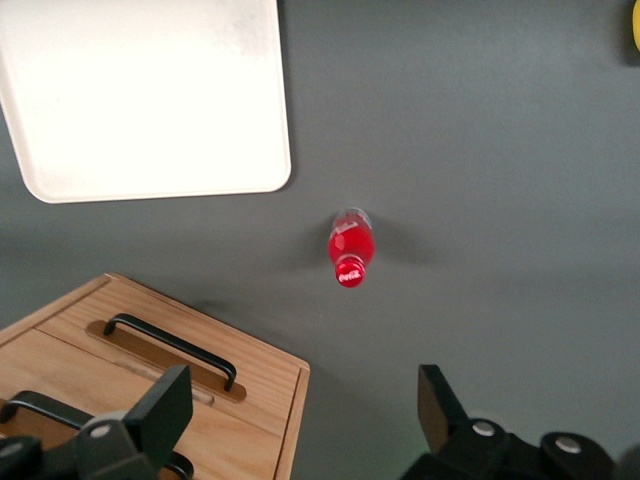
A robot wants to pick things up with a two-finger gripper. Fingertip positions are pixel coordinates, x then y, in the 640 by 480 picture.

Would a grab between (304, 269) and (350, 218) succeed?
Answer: No

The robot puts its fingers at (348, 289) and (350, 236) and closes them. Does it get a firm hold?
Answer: Yes

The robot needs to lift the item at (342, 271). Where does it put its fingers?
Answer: [[326, 262], [373, 264]]

